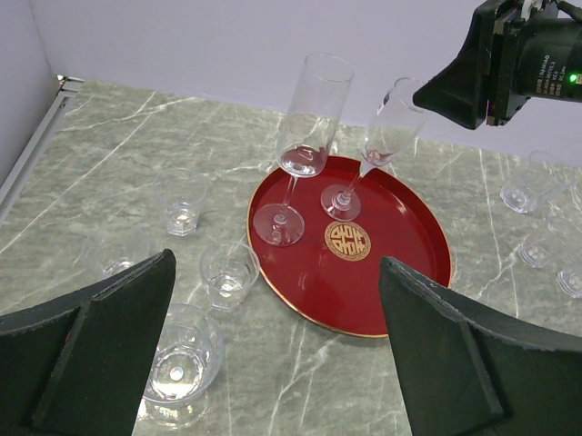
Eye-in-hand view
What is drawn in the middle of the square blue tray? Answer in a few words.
The tray is round and red, with a gold emblem.
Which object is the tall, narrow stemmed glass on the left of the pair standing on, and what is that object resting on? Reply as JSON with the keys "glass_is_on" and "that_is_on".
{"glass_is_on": "round tray", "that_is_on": "table"}
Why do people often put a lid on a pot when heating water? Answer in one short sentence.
A lid keeps heat in, so the water boils faster.
Please identify which of the surface at (x=150, y=391) and the surface at (x=248, y=60) is nearest the camera.
surface at (x=150, y=391)
Is the desk at (x=109, y=137) more distant from the camera than 70 centimetres? Yes or no?
no
Please tell me the depth of the surface at (x=180, y=255) as seen from the camera. I need it in centimeters. Just the number.
45.1
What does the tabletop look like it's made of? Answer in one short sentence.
It looks like marble, or a surface with a marble pattern.
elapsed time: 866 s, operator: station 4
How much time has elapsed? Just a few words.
866 s
